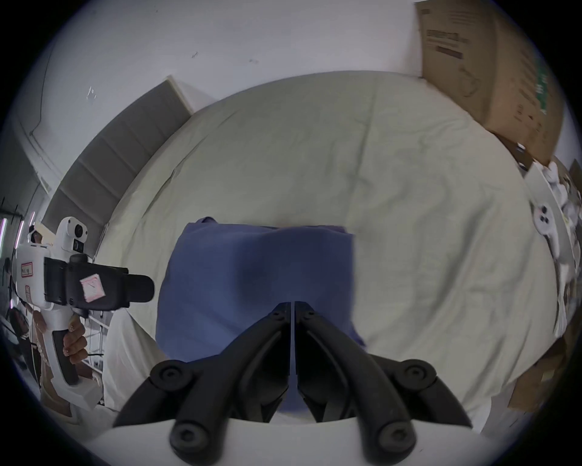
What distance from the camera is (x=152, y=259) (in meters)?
0.263

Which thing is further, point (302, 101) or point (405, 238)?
point (302, 101)

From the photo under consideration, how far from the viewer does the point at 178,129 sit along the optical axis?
0.832 meters

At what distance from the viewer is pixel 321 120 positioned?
0.329 metres

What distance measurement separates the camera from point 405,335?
12.1 cm

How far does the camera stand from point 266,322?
8.0 cm

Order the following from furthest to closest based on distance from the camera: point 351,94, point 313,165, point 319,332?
point 351,94 → point 313,165 → point 319,332

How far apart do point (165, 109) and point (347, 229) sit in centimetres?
125.5

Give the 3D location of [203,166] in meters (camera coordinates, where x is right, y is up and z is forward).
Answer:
(-0.212, 0.162, 0.363)

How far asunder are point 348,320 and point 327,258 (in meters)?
0.062

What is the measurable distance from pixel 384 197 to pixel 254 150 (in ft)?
0.875

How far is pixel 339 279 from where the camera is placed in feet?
0.471

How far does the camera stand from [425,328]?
0.382 ft

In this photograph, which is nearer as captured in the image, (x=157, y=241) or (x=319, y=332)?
(x=319, y=332)

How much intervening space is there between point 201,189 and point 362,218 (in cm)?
30.3

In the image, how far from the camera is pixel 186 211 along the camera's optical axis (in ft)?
0.968

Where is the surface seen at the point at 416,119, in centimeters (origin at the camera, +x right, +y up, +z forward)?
(28.7, 26.1, 26.8)

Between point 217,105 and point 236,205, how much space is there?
904 millimetres

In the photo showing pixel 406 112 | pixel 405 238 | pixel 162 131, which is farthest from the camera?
pixel 162 131

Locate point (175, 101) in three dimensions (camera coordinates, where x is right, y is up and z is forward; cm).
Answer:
(-76.7, 87.6, 74.7)

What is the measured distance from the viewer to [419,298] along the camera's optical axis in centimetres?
13.3

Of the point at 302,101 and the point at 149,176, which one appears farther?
the point at 149,176

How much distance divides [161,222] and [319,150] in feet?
1.163
